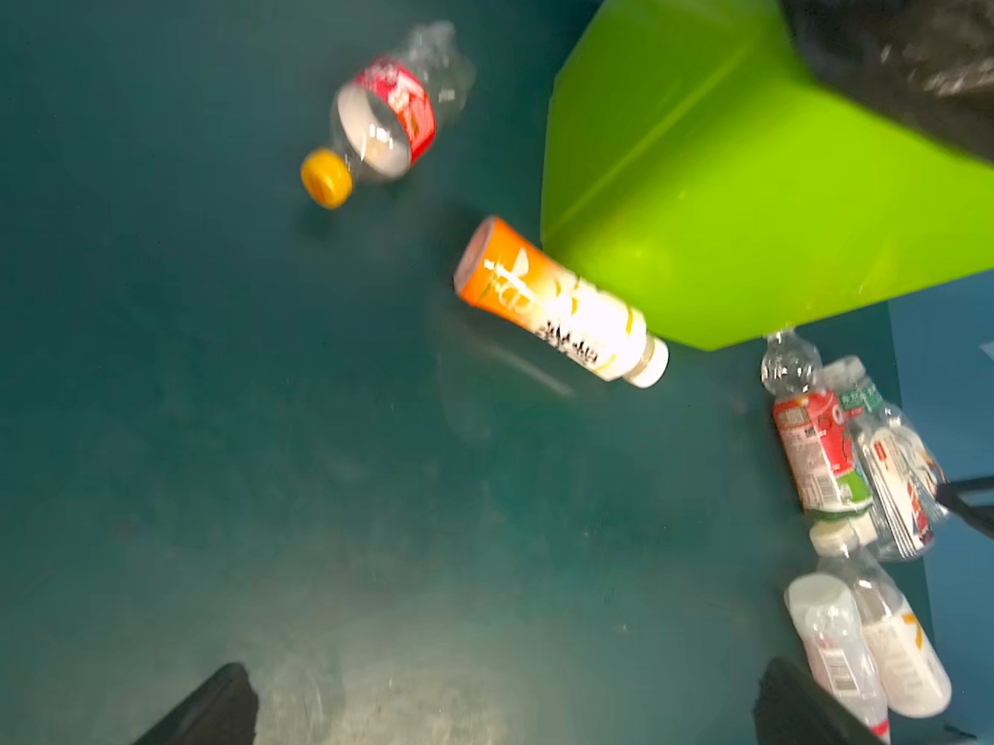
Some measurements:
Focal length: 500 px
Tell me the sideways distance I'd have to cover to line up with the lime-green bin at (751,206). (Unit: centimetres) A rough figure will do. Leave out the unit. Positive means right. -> 16
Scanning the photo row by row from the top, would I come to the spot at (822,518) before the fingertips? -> yes
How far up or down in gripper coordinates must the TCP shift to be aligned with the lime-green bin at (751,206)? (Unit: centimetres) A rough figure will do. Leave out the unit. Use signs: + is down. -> -4
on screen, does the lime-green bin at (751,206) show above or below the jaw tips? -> above
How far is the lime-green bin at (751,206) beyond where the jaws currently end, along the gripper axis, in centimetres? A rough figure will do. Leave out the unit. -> 26
